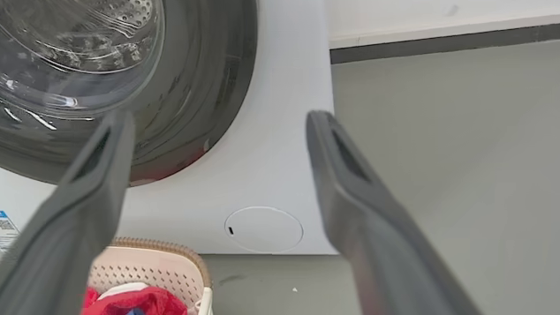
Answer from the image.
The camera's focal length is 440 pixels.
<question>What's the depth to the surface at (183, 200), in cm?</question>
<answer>about 63.4 centimetres</answer>
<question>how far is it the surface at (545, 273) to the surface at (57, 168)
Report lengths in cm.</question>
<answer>about 68.9 centimetres</answer>
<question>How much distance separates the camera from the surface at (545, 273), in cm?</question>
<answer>about 69.1 centimetres</answer>
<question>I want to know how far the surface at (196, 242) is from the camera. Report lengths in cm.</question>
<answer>about 70.4 centimetres</answer>
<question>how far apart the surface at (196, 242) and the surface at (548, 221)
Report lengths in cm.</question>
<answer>about 54.5 centimetres</answer>
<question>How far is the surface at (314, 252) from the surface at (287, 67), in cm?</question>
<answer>about 34.3 centimetres</answer>
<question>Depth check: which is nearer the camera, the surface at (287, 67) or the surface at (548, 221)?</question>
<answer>the surface at (287, 67)</answer>
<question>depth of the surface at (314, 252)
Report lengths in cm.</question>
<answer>about 71.3 centimetres</answer>
